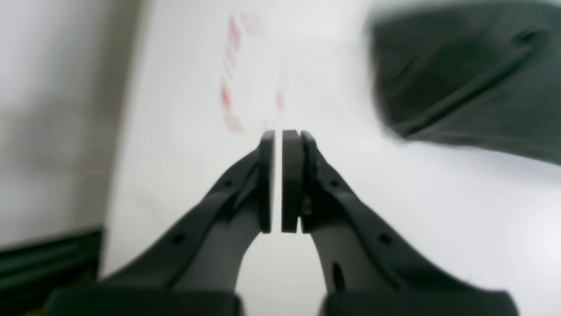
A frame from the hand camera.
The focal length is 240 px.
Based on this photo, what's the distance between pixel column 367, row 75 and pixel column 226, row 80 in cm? 18.3
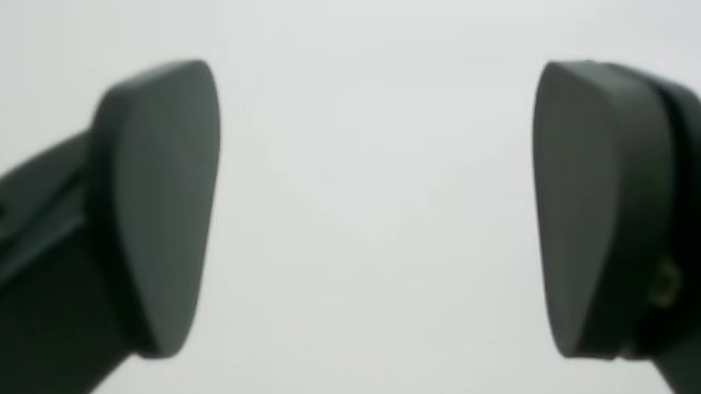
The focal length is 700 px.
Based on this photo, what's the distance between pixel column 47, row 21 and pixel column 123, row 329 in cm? 19.7
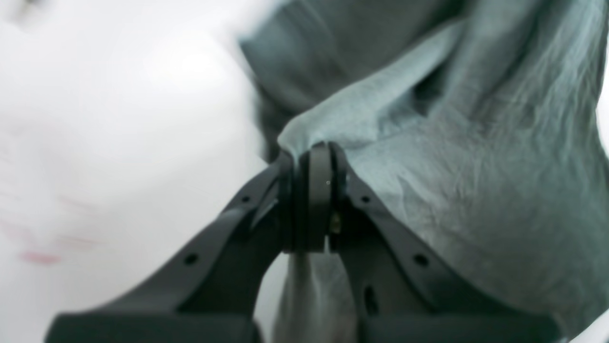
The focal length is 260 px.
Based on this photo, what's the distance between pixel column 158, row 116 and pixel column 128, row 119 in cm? 3.7
